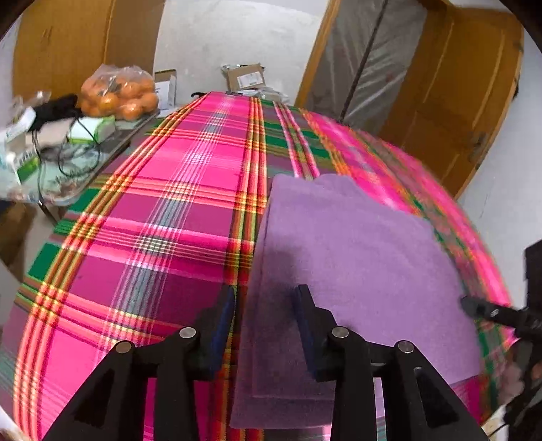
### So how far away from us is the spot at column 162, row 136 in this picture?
27.3 centimeters

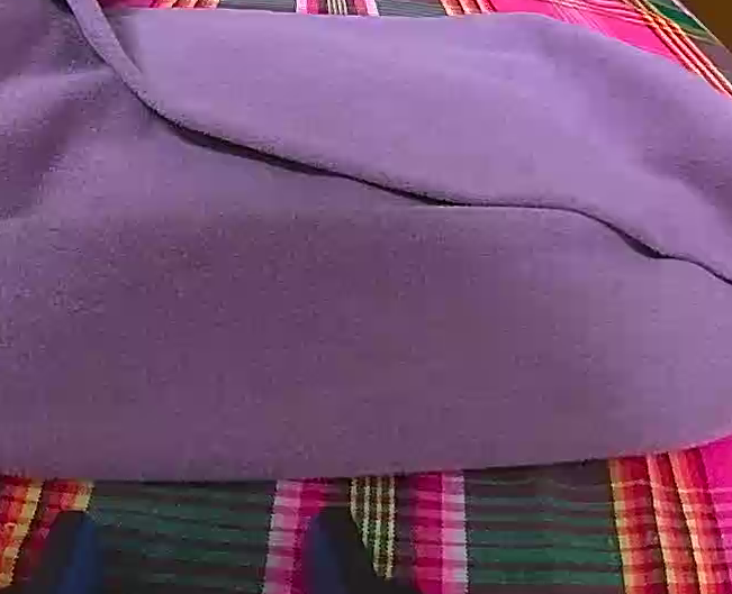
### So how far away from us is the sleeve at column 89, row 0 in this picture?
18.8 centimeters

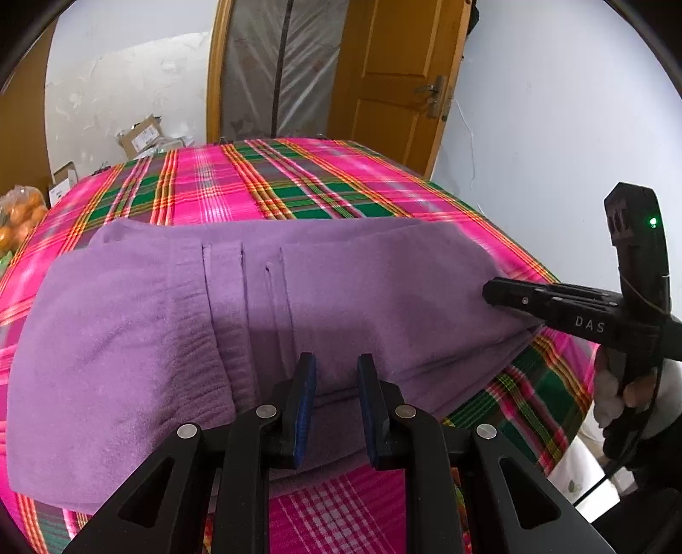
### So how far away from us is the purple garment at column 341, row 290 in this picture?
16.5 centimeters

